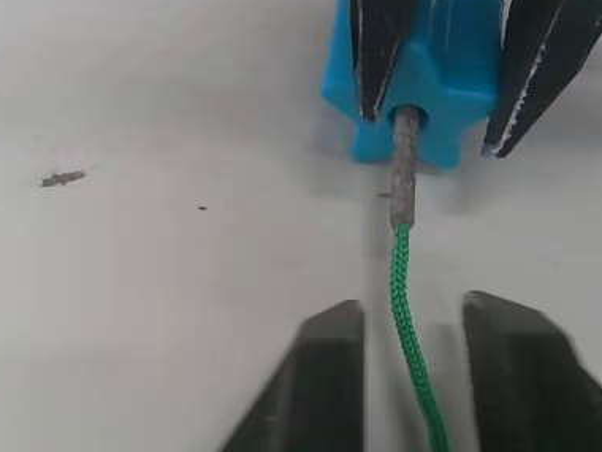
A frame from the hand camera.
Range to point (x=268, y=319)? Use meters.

roughly 0.106 meters

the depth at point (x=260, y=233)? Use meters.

roughly 0.116 meters

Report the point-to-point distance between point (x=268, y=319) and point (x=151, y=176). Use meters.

roughly 0.038 meters

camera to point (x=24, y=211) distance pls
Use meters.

roughly 0.117 meters

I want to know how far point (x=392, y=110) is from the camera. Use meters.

roughly 0.115 meters

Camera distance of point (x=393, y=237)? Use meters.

roughly 0.117 meters

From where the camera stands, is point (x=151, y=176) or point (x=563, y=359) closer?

point (x=563, y=359)

